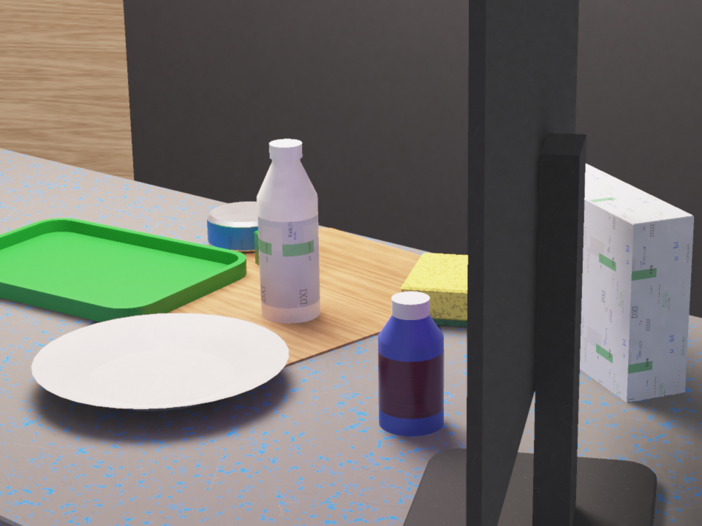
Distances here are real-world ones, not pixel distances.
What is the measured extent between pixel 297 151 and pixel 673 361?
394mm

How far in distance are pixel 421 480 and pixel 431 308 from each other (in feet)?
1.112

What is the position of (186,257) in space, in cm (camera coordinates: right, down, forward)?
(-17.3, -0.6, 172.3)

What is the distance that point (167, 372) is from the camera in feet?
4.652

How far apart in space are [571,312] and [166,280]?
0.681 m

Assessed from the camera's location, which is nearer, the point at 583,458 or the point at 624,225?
the point at 583,458

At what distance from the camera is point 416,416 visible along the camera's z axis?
129.5 cm

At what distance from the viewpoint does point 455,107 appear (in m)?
2.095

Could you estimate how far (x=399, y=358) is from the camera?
4.205 feet

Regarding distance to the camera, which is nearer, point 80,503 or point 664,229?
point 80,503

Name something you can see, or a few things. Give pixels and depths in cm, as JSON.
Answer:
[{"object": "tray", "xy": [109, 269], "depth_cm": 168.9}]

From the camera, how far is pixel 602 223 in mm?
1352

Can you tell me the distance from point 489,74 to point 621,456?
55.0cm

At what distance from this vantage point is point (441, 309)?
1.521m

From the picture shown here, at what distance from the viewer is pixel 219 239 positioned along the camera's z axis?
1742 millimetres

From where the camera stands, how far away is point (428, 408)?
1297mm

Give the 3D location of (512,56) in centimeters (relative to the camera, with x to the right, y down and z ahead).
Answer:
(8.6, -11.0, 87.1)
